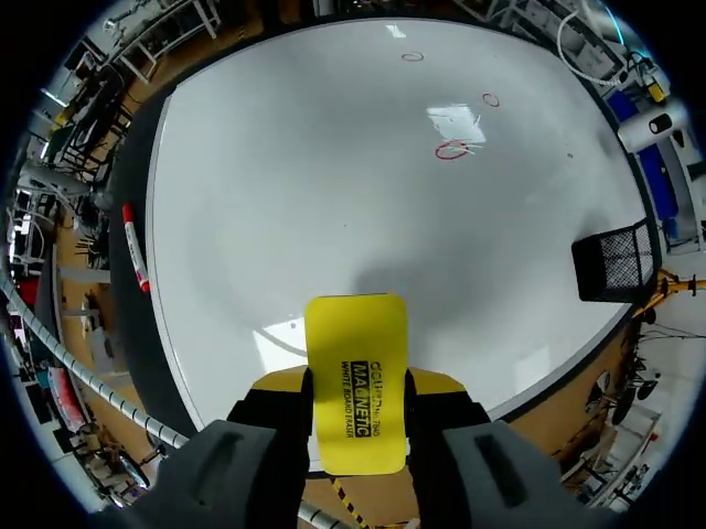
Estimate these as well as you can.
What distance separates the surface at (370, 150) from the eraser @ (355, 352)? (in m) Answer in a sentence. The distance is about 0.172 metres.
In the actual world, the surface at (280, 353) is how far from the whiteboard @ (330, 165)? (in m) Answer in a sentence. They're about 0.169 metres apart.
Work out whether the eraser @ (355, 352) or the whiteboard @ (330, 165) is the more distant one. Answer in a sentence. The whiteboard sits farther back.
Give an estimate of the distance between the surface at (256, 196) and the surface at (469, 247). (in m) Tell me briefly. Close to 0.195 metres.
How far is the surface at (469, 247) from where the picture was taken? (in m) Tell me briefly. Looks like 0.185 metres.
